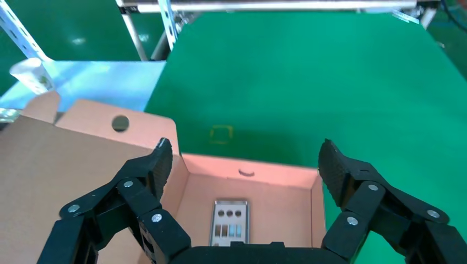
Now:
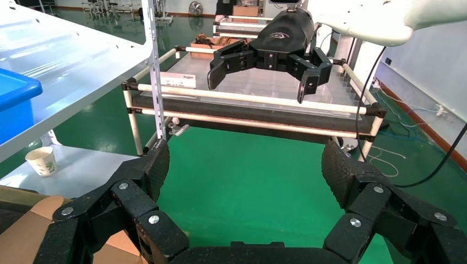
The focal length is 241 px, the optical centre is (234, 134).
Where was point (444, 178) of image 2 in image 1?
out of view
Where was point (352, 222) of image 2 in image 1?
on the gripper
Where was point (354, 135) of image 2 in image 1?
[413, 2]
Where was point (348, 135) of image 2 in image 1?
[406, 3]
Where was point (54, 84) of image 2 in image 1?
out of view
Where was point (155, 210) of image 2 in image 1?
on the gripper
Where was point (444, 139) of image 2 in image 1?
out of view
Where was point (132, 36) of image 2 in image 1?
out of view
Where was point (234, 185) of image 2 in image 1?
[276, 72]
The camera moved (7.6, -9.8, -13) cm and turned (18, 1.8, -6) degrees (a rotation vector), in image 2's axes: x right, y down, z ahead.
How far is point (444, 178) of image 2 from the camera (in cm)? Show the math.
Match in image 1: out of view, so can't triangulate
Depth ≈ 183.9 cm
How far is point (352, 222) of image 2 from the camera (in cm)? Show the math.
Match in image 1: it moves with the camera, so can't triangulate
Depth ≈ 8.5 cm
